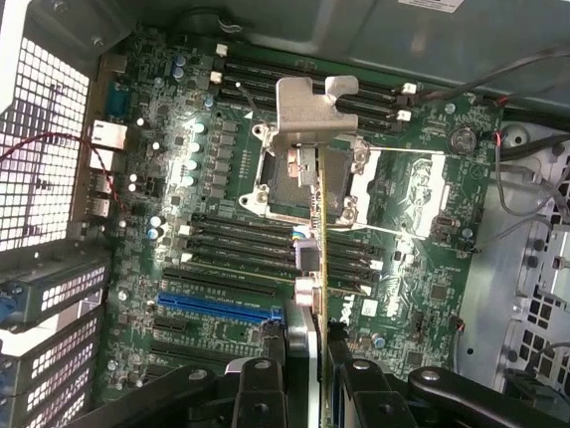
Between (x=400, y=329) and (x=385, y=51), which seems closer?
(x=385, y=51)

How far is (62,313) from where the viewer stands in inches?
9.53

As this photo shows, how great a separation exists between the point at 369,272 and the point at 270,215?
90 mm

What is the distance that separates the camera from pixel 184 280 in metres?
0.309

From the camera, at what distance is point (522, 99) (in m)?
0.302

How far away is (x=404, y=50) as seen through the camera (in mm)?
265

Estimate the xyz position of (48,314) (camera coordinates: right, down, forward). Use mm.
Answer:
(-138, 58, 224)

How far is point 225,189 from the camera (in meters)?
0.308

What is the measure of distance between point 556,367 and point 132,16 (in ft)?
1.271

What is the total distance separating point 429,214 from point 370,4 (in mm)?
136

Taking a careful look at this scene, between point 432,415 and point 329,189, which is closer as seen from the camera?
point 432,415

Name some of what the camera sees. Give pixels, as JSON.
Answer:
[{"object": "gpu", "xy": [319, 238]}]

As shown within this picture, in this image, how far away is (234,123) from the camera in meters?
0.304

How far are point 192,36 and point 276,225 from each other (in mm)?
160

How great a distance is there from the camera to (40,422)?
0.774 feet

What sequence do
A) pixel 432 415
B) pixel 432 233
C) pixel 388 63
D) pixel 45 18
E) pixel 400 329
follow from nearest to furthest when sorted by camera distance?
pixel 432 415 → pixel 45 18 → pixel 432 233 → pixel 388 63 → pixel 400 329

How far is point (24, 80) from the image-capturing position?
200 millimetres

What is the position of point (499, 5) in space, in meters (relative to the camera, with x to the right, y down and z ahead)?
(0.105, -0.102, 0.192)
